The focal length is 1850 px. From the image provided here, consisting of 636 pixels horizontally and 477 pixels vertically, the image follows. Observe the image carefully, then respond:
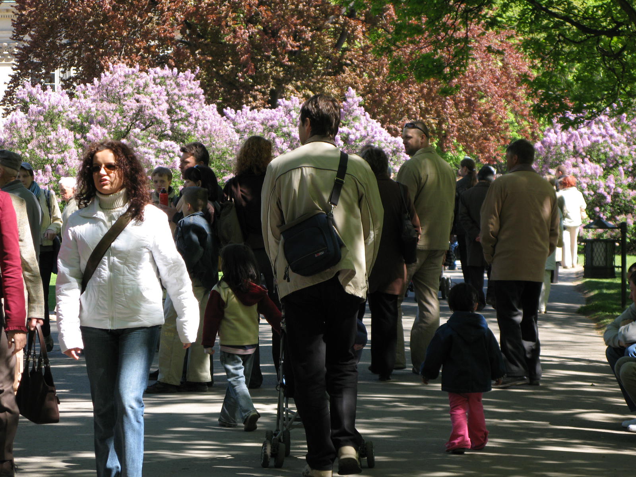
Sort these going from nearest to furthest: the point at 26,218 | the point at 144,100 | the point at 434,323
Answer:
the point at 26,218 < the point at 434,323 < the point at 144,100

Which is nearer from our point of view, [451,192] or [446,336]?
[446,336]

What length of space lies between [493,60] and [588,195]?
17884 millimetres

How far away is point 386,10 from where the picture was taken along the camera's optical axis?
63969 millimetres

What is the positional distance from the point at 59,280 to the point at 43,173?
143ft

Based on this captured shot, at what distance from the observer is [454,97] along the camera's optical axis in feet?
236

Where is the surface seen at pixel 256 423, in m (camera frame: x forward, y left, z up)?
(12.84, 0.43, -1.28)

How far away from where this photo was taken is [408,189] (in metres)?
16.2

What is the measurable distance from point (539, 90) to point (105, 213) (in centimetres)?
2458

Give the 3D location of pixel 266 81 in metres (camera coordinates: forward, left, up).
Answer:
(67.00, 1.86, 5.69)

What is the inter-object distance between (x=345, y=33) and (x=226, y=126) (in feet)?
41.8

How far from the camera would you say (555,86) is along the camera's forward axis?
30922 millimetres

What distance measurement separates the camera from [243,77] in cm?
6656

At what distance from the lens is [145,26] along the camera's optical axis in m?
64.2

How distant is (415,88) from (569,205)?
95.4 ft

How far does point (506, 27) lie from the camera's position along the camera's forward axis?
32156 mm

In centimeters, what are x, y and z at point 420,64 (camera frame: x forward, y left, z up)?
(3031, -168, 285)

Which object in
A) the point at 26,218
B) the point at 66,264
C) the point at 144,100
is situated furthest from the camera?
the point at 144,100

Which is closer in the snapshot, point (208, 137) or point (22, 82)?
point (208, 137)

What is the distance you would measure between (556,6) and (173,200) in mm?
10993

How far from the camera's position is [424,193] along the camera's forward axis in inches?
672

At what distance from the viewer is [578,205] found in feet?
134

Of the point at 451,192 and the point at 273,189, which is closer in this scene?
the point at 273,189
